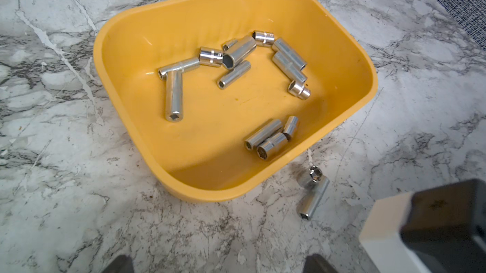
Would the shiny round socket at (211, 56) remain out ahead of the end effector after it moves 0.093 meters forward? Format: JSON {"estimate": true}
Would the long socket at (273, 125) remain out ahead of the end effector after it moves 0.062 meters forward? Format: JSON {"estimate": true}
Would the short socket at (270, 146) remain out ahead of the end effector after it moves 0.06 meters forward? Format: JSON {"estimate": true}
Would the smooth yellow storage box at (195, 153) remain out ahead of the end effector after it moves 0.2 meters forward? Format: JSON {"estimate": false}
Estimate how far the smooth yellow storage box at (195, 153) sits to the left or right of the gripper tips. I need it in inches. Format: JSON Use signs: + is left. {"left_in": 0.7}
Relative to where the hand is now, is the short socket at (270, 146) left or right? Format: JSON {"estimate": "right"}
